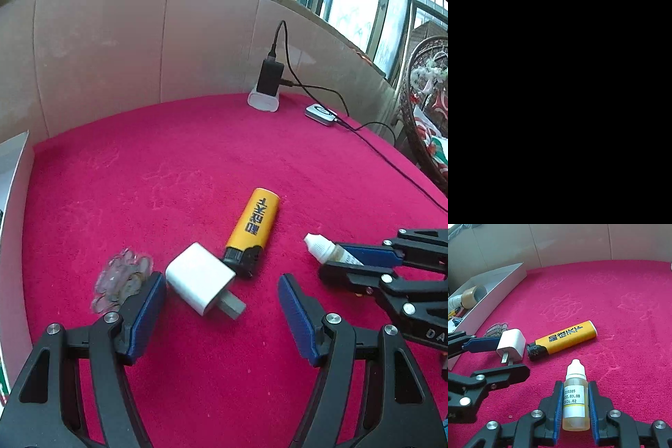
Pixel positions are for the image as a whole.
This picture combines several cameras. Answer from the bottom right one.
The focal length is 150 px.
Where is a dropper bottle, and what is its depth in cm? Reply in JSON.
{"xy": [576, 400], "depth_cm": 10.3}
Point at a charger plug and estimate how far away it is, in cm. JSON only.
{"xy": [511, 345], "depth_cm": 14.8}
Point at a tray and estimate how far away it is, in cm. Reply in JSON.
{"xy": [499, 289], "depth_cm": 26.2}
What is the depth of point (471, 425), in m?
0.118
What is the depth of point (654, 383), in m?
0.119
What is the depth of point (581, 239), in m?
0.303
